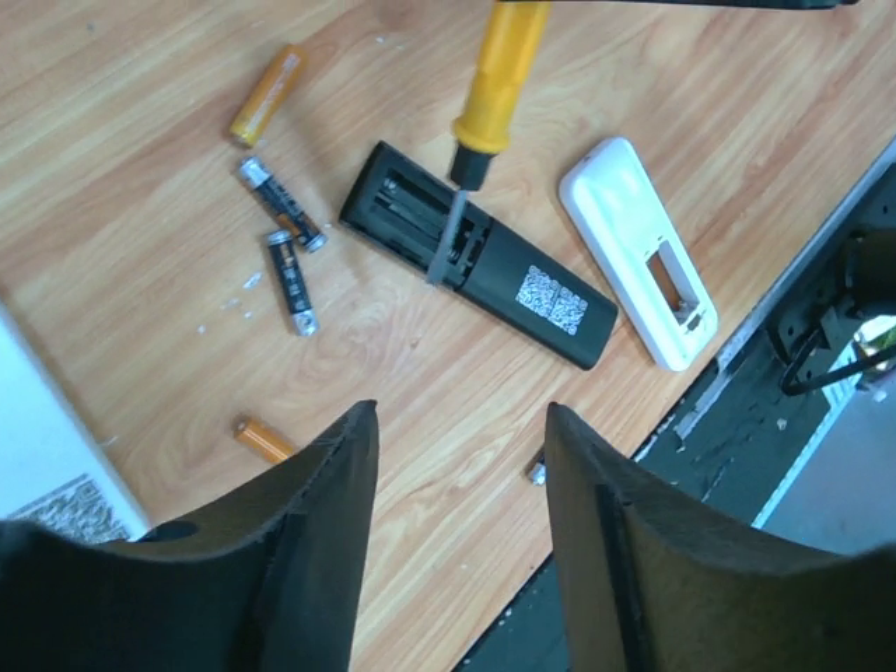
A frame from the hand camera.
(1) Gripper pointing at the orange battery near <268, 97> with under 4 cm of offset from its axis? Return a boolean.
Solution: false
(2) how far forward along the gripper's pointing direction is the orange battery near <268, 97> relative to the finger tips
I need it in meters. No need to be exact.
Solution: 0.13 m
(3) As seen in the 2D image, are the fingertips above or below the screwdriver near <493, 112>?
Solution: below
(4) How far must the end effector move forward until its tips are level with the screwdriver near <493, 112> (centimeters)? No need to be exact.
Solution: 9 cm
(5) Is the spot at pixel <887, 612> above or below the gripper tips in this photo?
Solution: below
